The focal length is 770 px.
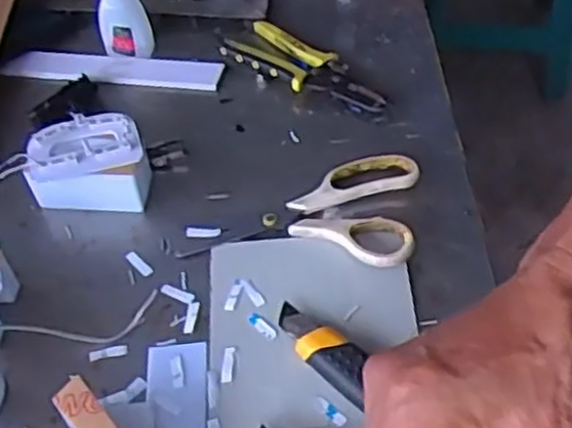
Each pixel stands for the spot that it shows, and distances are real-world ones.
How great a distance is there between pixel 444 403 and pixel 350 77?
43.9 cm

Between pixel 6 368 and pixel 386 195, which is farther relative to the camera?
pixel 386 195

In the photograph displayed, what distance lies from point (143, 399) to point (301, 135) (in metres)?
0.259

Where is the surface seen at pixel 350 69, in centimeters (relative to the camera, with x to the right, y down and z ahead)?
(5.6, -12.7, 67.7)

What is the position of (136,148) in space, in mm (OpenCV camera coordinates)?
(-110, -48, 577)

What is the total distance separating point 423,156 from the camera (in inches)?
24.47

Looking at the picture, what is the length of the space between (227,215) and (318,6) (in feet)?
0.864

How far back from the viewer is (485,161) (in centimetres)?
171.9

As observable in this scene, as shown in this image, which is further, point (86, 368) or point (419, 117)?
point (419, 117)

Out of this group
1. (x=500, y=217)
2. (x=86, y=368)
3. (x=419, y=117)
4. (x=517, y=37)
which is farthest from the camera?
(x=517, y=37)

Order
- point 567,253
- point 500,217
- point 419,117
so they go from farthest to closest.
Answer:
point 500,217, point 419,117, point 567,253

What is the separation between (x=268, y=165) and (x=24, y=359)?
23.4 centimetres

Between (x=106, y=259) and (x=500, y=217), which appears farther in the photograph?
(x=500, y=217)

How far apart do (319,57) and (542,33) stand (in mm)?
1212

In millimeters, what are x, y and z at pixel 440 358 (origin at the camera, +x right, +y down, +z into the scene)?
(56, 52, 277)

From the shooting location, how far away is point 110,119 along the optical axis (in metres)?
0.589

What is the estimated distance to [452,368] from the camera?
27.4 centimetres

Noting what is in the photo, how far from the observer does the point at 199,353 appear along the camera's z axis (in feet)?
1.688

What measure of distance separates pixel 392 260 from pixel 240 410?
0.144m

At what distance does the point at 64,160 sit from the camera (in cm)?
57.1

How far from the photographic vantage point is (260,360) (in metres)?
0.503

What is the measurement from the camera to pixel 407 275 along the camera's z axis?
0.534 meters

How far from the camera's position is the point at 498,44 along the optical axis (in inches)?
67.36
